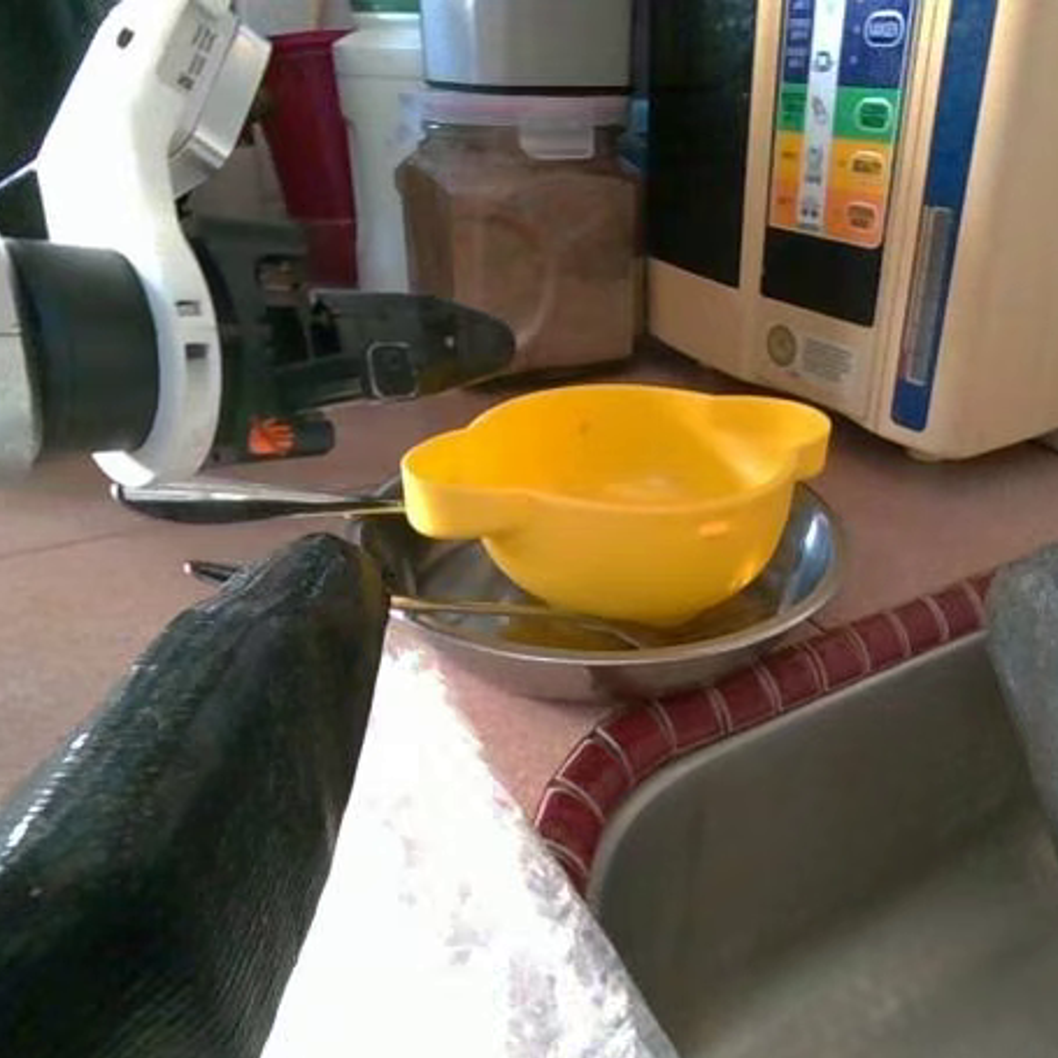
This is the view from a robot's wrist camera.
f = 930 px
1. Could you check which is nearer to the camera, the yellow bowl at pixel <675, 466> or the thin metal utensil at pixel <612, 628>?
the thin metal utensil
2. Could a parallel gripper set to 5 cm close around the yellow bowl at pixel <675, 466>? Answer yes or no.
no
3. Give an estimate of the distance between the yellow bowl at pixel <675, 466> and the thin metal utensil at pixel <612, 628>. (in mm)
90 mm
